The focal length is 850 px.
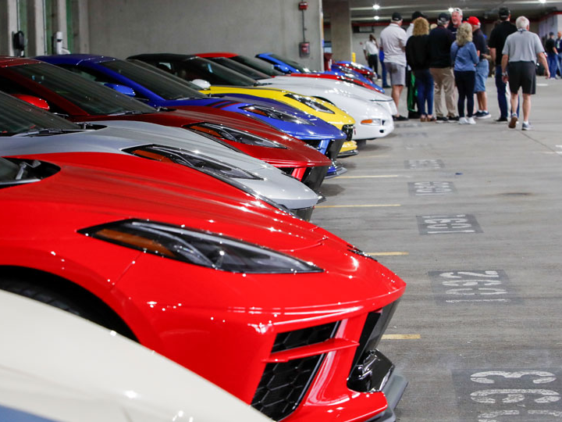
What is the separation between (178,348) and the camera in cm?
228

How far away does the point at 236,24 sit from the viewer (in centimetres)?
1988

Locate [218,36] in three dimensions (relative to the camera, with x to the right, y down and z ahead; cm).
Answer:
(-145, -408, 1991)

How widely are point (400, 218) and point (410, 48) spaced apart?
28.3 ft

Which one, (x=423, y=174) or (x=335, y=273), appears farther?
(x=423, y=174)

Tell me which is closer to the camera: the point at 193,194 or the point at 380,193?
the point at 193,194

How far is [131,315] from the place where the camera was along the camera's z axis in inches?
88.6

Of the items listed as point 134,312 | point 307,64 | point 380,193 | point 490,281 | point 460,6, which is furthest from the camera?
point 460,6

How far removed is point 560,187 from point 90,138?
5.22 m

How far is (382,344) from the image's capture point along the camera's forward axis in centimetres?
380

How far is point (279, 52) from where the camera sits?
66.1 ft

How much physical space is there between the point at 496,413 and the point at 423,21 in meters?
12.9

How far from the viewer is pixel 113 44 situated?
1974cm

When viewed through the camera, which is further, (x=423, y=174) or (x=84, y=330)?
(x=423, y=174)

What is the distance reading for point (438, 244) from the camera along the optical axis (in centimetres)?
586

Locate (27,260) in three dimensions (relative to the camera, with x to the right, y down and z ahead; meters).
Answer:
(-0.69, 0.13, 2.29)

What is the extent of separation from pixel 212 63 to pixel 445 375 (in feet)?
25.6

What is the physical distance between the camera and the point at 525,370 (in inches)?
136

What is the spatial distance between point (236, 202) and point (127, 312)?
0.95m

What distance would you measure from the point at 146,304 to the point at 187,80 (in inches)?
339

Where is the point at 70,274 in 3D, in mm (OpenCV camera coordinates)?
(-563, 170, 2265)

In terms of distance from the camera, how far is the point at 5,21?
1483 centimetres

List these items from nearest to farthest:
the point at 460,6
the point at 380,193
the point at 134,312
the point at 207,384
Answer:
the point at 207,384 → the point at 134,312 → the point at 380,193 → the point at 460,6
